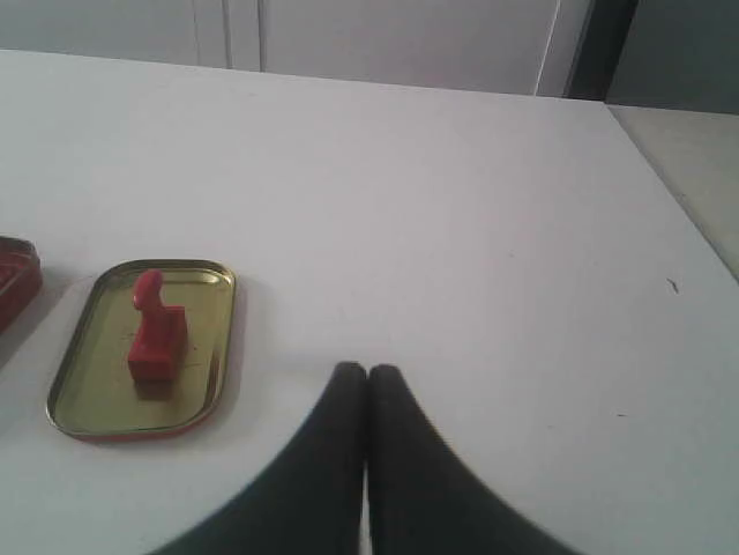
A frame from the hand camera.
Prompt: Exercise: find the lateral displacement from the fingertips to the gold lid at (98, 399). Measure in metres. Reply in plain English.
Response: Lining my fingers up with the gold lid at (98, 399) takes a sideways move of 0.145 metres left.

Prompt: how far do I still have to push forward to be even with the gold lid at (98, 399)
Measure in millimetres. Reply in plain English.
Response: The along-axis distance from the fingertips to the gold lid at (98, 399) works out to 163 millimetres.

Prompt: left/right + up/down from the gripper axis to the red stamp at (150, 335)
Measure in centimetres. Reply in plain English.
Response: In the gripper's own frame, pointing the fingers straight at the red stamp at (150, 335) calls for a shift of 12.1 centimetres left and 8.2 centimetres down.

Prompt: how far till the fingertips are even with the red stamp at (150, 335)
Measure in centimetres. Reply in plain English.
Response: The forward distance from the fingertips along the gripper's axis to the red stamp at (150, 335) is 18.3 centimetres.

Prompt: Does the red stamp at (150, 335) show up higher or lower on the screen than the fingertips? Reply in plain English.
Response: In the camera image, the red stamp at (150, 335) appears higher than the fingertips.

